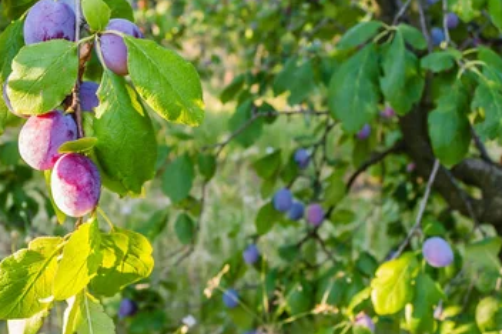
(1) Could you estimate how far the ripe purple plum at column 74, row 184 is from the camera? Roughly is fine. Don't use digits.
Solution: seven hundred six millimetres
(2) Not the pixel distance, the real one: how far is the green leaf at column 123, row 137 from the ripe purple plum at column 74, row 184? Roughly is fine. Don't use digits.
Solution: forty-six millimetres
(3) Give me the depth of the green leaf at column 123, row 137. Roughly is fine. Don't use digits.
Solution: seven hundred twenty-seven millimetres
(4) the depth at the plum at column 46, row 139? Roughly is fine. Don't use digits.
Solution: seven hundred twenty-six millimetres
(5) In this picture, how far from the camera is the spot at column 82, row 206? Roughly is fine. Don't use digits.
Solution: seven hundred ten millimetres
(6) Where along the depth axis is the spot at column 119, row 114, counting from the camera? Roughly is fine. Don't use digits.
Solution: seven hundred twenty-six millimetres
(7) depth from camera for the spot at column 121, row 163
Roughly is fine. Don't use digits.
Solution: seven hundred thirty-two millimetres
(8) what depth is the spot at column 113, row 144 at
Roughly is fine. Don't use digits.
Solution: seven hundred twenty-six millimetres
